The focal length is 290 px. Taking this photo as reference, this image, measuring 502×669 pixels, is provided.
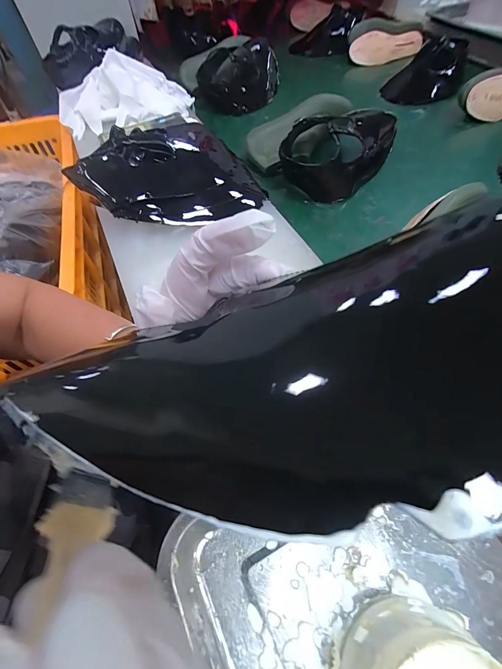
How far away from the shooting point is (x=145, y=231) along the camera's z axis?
413 millimetres

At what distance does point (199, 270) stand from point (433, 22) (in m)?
1.09

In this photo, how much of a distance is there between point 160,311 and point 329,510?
0.679 ft

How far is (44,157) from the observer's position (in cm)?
72.5

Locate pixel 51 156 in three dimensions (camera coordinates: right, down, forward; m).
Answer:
(-0.510, -0.455, 0.741)

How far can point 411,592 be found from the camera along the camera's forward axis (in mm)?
204

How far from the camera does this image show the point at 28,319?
11.23 inches

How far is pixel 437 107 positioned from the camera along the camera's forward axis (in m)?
0.65

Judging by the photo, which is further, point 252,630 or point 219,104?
point 219,104

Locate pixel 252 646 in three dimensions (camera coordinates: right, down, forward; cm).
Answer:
(0.1, 20.9, 19.4)

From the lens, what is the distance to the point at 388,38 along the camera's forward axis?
2.457 feet

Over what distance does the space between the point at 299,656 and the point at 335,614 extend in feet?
0.11

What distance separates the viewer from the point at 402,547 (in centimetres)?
22.0

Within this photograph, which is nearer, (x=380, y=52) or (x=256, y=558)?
(x=256, y=558)

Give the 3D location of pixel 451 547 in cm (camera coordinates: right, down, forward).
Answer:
(15.1, 16.0, 21.8)

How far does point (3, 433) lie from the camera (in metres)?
0.22

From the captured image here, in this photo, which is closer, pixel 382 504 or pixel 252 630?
pixel 252 630

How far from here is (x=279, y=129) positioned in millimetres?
550

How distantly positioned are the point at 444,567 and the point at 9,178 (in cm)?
99.7

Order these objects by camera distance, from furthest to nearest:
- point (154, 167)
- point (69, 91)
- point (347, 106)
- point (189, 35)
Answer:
point (189, 35), point (69, 91), point (347, 106), point (154, 167)

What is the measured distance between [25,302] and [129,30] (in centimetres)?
101.2

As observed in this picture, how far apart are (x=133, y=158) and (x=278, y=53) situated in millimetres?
941

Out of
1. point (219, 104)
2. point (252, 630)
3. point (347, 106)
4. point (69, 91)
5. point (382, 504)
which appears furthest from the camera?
point (219, 104)
